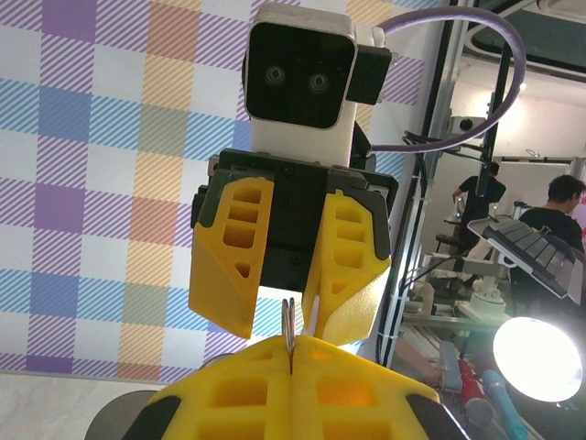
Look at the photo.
### Of pixel (474,390) and pixel (93,91), which one is farther from the camera?
Looks like pixel (474,390).

### How far is pixel (48,420) from me, looking through this camera (mm)?
The depth is 556 mm.

### What's the distance from my viewpoint to pixel (93,115) (mm)?
Estimated at 657 mm.

### Distance of pixel (208,78) from the lens (mm)?
That's 667 mm.

